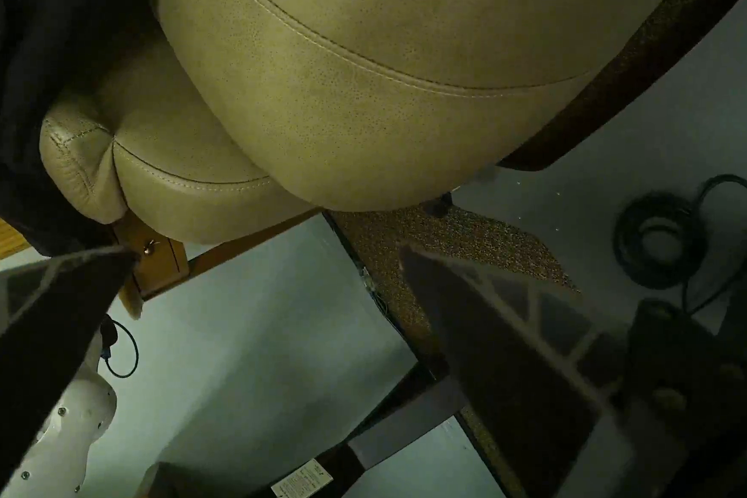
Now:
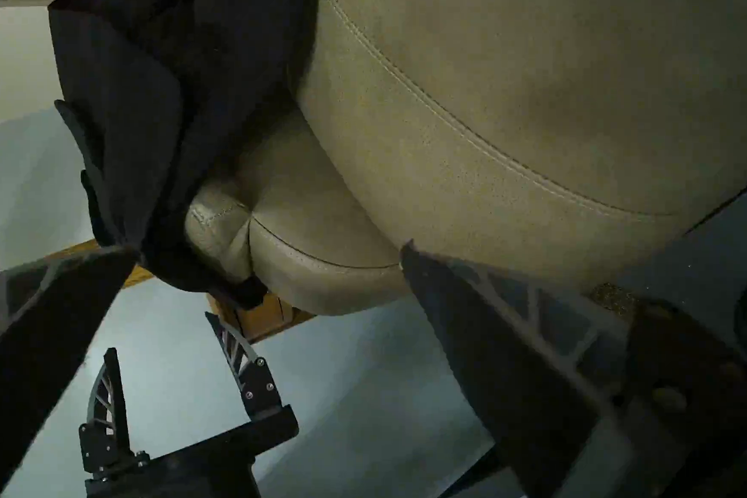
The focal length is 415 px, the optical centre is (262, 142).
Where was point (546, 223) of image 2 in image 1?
[366, 103]
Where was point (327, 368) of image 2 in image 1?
[233, 323]
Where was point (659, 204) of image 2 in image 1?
[470, 74]
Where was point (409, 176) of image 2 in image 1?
[248, 74]
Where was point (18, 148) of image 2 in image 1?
out of view
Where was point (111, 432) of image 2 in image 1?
out of view
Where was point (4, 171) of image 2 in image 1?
out of view
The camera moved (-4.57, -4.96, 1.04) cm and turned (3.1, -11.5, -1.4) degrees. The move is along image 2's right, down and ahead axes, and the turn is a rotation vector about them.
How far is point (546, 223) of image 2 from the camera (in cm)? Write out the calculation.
Same point in image 1: (366, 103)
Lens distortion: too large to triangulate
Depth by eye ≈ 20.1 cm
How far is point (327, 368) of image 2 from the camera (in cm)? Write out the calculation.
Same point in image 1: (233, 323)
Lens distortion: too large to triangulate
Depth by eye ≈ 105.3 cm
